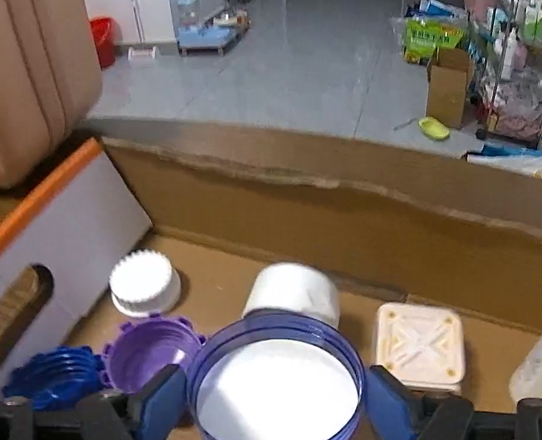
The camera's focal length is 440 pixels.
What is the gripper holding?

A round, blue-rimmed lid with a white center

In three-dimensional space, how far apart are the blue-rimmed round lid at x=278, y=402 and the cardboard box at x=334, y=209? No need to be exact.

11 cm

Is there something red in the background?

Yes, at the upper left

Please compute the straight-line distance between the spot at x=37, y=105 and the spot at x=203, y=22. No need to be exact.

266 cm

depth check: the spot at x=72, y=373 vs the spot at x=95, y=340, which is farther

The spot at x=95, y=340

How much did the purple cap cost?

Can't tell from the photo

